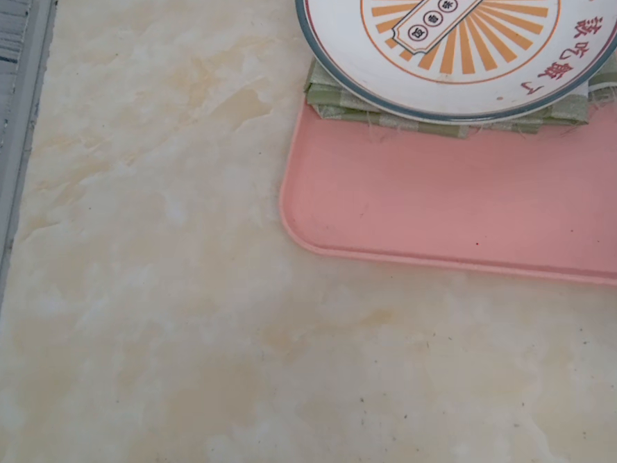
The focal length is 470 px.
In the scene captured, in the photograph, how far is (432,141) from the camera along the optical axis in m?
0.272

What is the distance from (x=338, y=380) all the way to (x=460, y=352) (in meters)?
0.062

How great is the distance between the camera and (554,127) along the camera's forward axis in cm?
25.8

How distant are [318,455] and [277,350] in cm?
5.3

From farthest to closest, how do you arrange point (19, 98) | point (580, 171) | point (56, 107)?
point (19, 98)
point (56, 107)
point (580, 171)

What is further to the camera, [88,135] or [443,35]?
[88,135]

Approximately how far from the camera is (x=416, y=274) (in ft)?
0.797

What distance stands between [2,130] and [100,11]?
0.446ft

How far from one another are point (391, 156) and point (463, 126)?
0.044 m

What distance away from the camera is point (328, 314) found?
245 mm

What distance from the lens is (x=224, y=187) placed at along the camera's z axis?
0.959ft

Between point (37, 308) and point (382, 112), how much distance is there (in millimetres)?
230

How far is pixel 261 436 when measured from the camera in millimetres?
229

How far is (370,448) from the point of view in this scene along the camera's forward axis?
21.5 centimetres

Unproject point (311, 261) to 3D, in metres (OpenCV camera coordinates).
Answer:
(0.003, 0.016, 0.259)

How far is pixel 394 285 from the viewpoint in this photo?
24.3 cm

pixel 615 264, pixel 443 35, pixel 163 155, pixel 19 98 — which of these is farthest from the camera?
pixel 19 98

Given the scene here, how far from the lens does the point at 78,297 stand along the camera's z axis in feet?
0.936

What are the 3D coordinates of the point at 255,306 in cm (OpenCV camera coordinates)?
(-2.7, 3.9, 25.7)

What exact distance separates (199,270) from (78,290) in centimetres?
7.4

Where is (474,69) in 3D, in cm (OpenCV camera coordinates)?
(9.9, -8.8, 27.0)

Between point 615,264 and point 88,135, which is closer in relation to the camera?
point 615,264

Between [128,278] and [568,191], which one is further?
[128,278]
